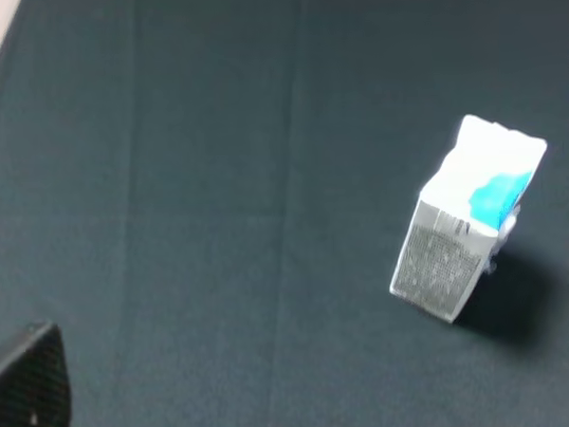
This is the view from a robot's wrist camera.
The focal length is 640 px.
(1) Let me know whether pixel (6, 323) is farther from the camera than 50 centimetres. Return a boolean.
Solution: false
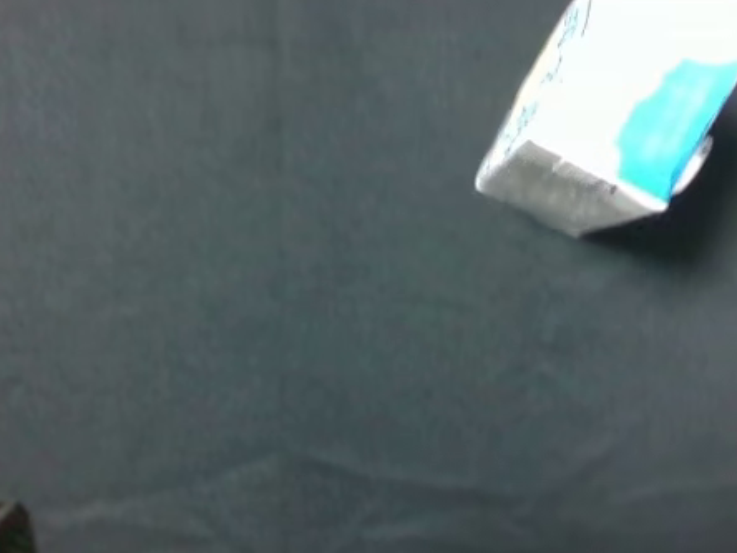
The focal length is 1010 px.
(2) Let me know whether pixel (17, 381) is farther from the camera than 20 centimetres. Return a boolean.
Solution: true
